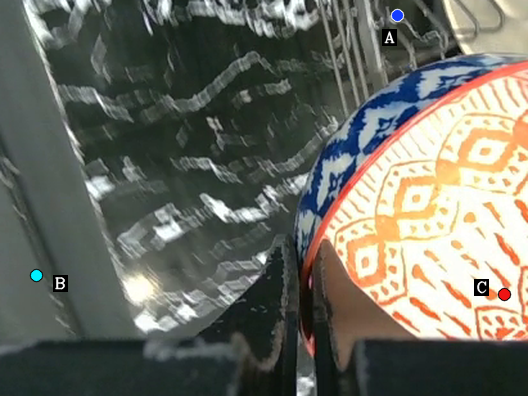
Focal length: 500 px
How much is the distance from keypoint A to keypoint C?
About 279 mm
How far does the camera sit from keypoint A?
About 389 mm
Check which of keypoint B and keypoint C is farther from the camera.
Keypoint B
